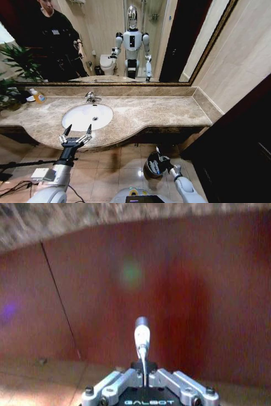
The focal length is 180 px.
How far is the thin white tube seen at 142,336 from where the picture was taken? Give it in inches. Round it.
9
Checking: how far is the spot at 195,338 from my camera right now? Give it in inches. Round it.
20
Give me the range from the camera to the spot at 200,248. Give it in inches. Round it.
15
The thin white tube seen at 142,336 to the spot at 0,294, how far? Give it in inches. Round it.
23
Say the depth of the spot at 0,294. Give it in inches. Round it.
23
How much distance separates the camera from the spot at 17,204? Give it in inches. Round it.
12
